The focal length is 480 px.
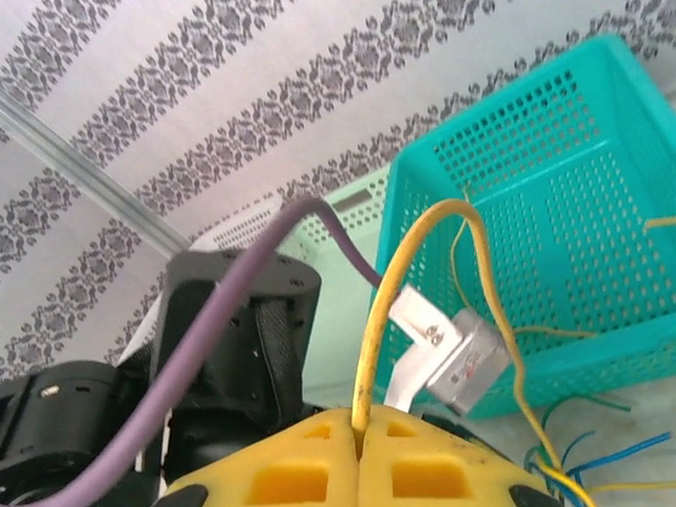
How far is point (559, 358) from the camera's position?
265mm

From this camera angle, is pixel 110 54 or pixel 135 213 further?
pixel 135 213

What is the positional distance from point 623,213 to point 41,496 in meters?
0.463

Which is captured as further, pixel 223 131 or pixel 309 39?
pixel 223 131

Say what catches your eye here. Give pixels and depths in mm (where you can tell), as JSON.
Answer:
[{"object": "teal basket", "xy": [576, 174], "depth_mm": 495}, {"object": "yellow cable", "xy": [388, 283]}]

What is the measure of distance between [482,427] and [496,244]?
0.666 feet

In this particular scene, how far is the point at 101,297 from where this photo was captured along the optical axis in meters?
0.859

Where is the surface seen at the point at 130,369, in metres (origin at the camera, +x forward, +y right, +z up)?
(0.260, -0.111, -0.062)

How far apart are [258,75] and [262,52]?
36 mm

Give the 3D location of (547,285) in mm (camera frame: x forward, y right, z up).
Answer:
(429, 192, -29)

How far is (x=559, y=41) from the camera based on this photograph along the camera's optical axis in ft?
1.655

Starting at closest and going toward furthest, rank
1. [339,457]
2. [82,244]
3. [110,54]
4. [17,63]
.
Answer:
[339,457] < [110,54] < [17,63] < [82,244]

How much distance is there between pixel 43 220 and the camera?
0.822 metres

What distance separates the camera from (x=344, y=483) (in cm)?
6.5

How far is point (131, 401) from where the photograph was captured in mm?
239

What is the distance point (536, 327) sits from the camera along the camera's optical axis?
1.316 feet

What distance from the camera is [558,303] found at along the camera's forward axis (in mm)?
409

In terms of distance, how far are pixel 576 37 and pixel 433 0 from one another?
158 mm
